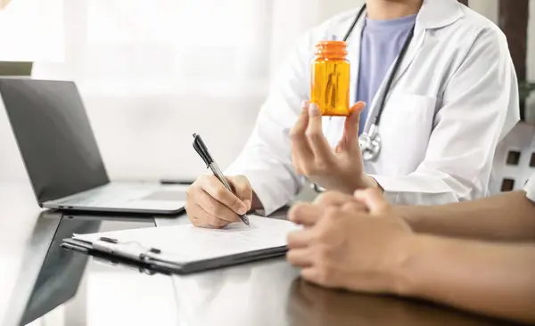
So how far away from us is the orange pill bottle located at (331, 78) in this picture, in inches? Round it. Approximately 50 in.
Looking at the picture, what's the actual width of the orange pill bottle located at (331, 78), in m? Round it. Approximately 0.05 m.
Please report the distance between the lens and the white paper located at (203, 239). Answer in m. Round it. Estimated at 1.16 m.
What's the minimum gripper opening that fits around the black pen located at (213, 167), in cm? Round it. Roughly 1 cm.
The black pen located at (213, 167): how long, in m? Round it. It comes to about 0.14 m.
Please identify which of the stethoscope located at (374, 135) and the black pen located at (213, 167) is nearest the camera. The black pen, by the look of it.
